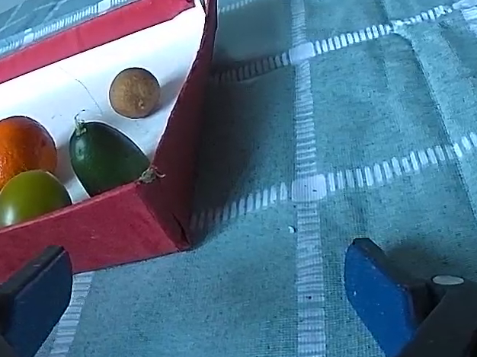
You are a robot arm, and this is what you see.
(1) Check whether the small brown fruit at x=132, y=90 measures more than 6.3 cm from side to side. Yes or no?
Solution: No
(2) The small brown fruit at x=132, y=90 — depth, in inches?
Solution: Close to 11.4 in.
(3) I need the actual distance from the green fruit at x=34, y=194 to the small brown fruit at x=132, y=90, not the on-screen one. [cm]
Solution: Approximately 8.6 cm.
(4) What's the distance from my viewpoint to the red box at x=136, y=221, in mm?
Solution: The depth is 196 mm.
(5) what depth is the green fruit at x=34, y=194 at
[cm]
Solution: The green fruit at x=34, y=194 sits about 22.3 cm away.
